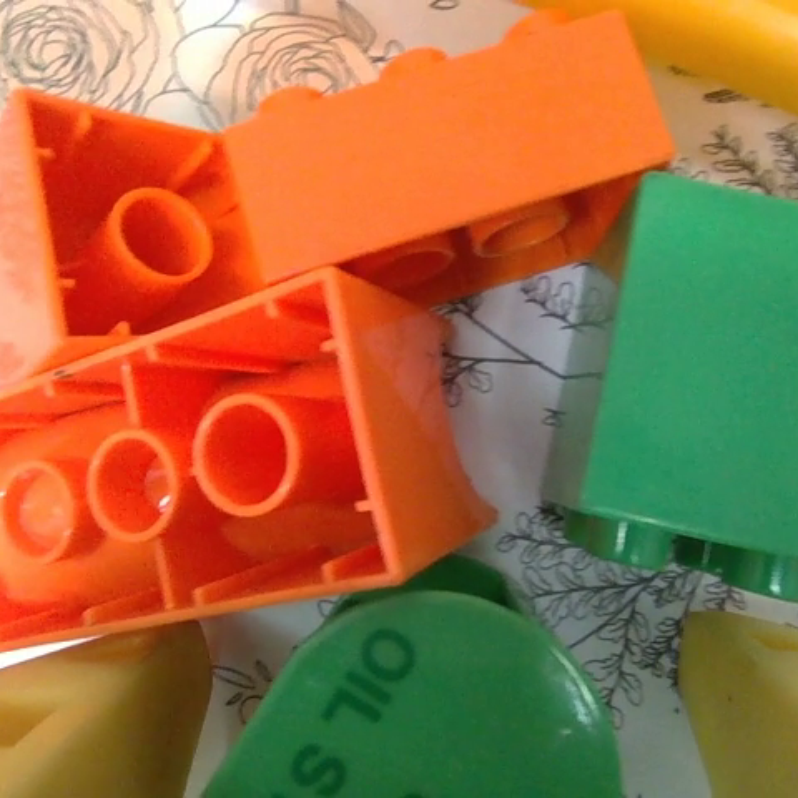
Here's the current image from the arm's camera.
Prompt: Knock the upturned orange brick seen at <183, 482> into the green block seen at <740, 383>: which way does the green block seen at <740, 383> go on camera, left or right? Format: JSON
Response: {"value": "right"}

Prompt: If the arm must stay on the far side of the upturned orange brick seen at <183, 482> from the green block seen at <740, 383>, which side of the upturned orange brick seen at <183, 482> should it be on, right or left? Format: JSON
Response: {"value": "left"}

